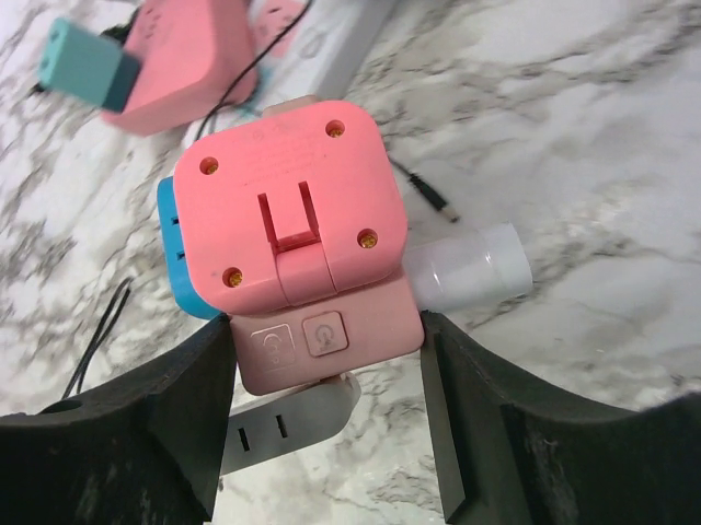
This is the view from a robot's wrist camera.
> Is pixel (126, 25) out past 200 mm from the camera? (Y/N)
Y.
> Is pixel (29, 387) out past 300 mm from the camera? (Y/N)
Y.
> Is pixel (559, 100) out past 110 mm from the camera? (Y/N)
Y.
> Is pixel (319, 56) out past 200 mm from the camera? (Y/N)
Y.
> Is pixel (42, 130) out past 250 mm from the camera? (Y/N)
Y.
> Is pixel (298, 216) out past 200 mm from the camera? (Y/N)
N.
> Along the viewing direction, how far away is pixel (23, 156)? Tell me briefly.
Looks like 441 mm.
